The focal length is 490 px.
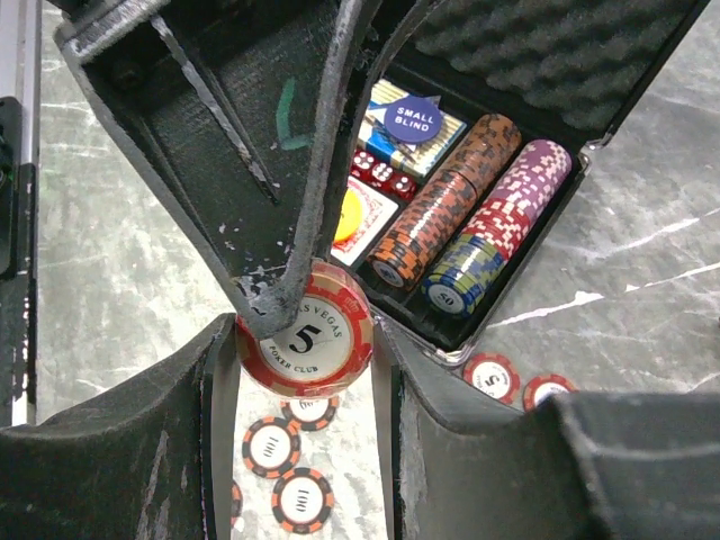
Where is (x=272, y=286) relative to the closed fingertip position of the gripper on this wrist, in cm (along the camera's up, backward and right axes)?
(1.4, 2.4, -0.7)

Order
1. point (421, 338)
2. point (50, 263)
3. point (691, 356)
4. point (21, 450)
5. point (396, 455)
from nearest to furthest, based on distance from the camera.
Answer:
point (21, 450) → point (396, 455) → point (421, 338) → point (691, 356) → point (50, 263)

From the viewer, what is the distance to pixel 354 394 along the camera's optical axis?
1.145 ft

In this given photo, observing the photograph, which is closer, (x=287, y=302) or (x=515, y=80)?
(x=287, y=302)

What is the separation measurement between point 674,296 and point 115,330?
0.429 metres

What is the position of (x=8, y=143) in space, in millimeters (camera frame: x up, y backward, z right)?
(118, -429, -328)

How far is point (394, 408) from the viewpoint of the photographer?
8.8 cm

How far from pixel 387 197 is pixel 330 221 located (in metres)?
0.252

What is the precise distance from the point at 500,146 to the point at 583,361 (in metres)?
0.171

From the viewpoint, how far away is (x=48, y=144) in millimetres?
443

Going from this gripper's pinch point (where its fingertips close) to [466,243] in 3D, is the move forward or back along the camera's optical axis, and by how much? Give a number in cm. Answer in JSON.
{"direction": "forward", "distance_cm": 20.1}

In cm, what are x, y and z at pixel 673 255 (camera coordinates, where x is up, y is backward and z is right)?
(1.1, -39.7, 24.5)

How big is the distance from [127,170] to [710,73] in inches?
21.74

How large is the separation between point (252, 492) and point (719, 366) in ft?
1.112

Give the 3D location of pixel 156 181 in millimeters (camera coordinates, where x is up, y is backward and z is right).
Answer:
(21, -115, -49)

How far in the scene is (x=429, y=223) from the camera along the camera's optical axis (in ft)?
1.160

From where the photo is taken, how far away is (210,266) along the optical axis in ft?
0.410

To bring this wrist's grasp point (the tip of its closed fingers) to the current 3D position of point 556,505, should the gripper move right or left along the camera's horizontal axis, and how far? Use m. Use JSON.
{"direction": "right", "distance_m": 0.029}

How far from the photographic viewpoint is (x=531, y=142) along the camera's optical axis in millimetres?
392

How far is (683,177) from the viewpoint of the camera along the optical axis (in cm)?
42.9

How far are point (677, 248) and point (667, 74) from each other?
189 millimetres

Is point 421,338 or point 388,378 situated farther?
point 421,338

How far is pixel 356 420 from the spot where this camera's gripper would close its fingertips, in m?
0.212

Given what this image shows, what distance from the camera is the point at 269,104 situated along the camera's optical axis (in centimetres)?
11.7

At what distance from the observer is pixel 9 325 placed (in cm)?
36.5

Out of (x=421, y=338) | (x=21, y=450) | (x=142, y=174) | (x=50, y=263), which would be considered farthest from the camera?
(x=50, y=263)

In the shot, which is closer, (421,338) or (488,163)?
(421,338)
